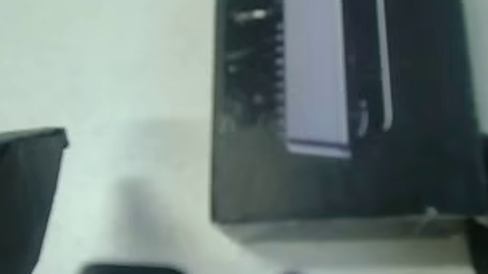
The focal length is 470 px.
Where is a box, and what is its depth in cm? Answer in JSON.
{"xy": [345, 136], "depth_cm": 10.0}
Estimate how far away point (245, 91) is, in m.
0.108
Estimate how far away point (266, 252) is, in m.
0.122
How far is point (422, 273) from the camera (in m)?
0.113
